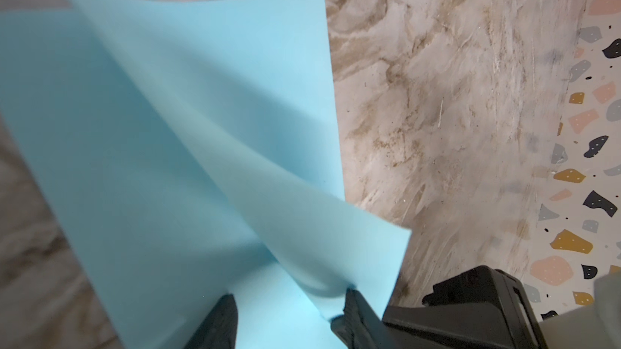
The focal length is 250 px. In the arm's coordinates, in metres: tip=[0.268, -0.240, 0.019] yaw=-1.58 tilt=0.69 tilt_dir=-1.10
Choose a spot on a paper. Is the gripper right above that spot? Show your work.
Paper: pixel (143, 155)
Where the gripper would land: (268, 292)
Error right in the image ≈ -0.041 m
Error up in the image ≈ 0.056 m
Image right, in the arm's axes = (cos(yaw), sin(yaw)) = (cos(-1.58), sin(-1.58)) = (-0.009, -1.000)
Image up, in the arm's axes = (-sin(yaw), cos(yaw)) = (1.000, -0.009)
Move = error right × image right + error up × image up = -0.041 × (-0.009, -1.000) + 0.056 × (1.000, -0.009) = (0.056, 0.040) m
Goal = tip + move = (0.268, -0.240) + (0.056, 0.040) = (0.324, -0.200) m
Distance to move = √(0.056² + 0.040²) = 0.069 m
Lined up (within 0.02 m)? 0.069 ≥ 0.02, so no
